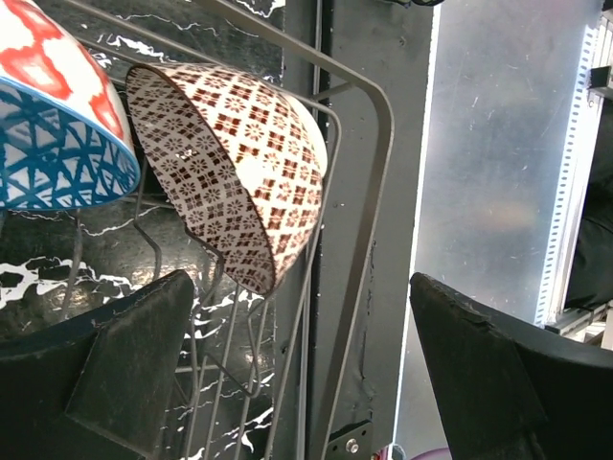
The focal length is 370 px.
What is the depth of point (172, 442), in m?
0.281
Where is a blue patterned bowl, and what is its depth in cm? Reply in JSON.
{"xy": [67, 150], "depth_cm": 17.6}
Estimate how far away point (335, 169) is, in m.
0.320
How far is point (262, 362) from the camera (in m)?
0.316
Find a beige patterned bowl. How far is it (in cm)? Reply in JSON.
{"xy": [228, 148], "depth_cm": 12.6}
